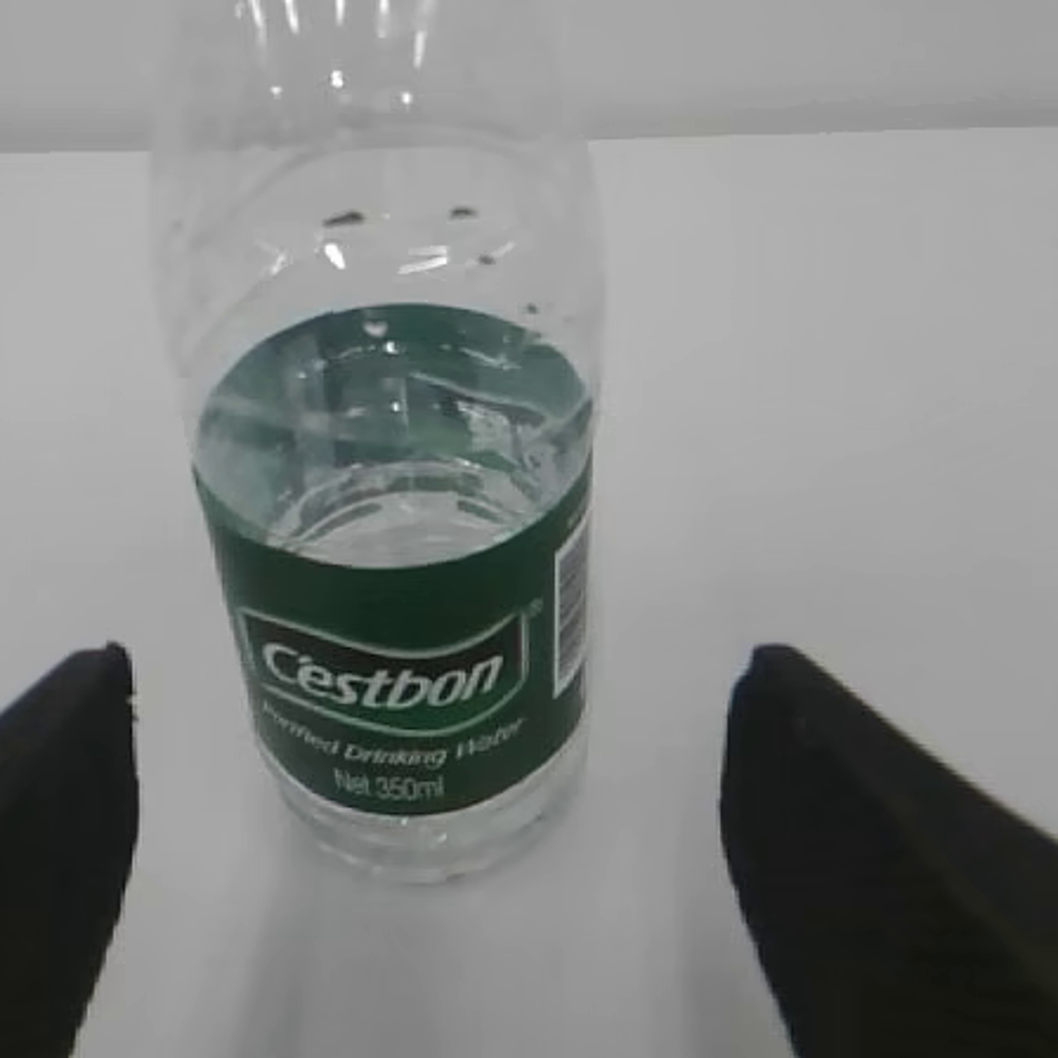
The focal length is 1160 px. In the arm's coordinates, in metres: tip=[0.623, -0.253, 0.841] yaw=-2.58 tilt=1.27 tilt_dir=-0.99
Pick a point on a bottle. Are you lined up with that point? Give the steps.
Bottle: pixel (430, 119)
Going straight down, the gripper lands at: (451, 1025)
Offset right in the picture ~ 0.004 m
Offset up in the picture ~ 0.337 m
Picture right, in the arm's axes = (cos(yaw), sin(yaw)) = (cos(-2.58), sin(-2.58)) = (-0.846, -0.533)
Picture up, in the arm's axes = (-sin(yaw), cos(yaw)) = (0.533, -0.846)
Move = offset right * picture right + offset up * picture up = 0.004 * (-0.846, -0.533) + 0.337 * (0.533, -0.846) = (0.176, -0.287) m
Target = tip + move = (0.623, -0.253) + (0.176, -0.287) = (0.799, -0.540) m
Distance to move = sqrt(0.176**2 + (-0.287)**2) = 0.337 m
Lined up (within 0.02 m)? 0.337 >= 0.02, so no
